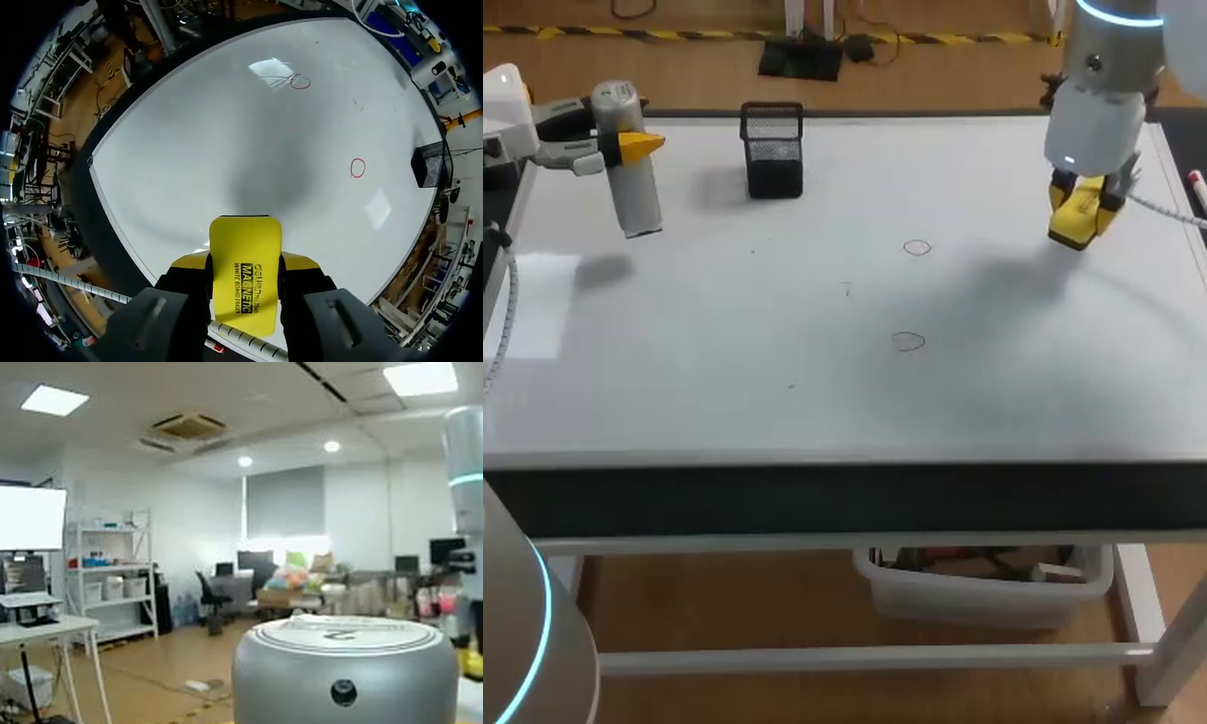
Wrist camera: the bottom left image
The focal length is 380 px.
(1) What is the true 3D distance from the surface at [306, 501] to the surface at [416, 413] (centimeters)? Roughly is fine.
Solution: 232 centimeters
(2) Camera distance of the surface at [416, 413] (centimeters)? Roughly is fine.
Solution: 358 centimeters
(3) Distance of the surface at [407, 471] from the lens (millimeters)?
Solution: 4833 millimeters
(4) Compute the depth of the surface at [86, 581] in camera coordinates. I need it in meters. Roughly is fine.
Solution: 4.55 meters
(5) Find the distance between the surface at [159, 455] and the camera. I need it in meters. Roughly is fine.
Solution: 5.48 meters
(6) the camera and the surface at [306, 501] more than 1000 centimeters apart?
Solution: nope
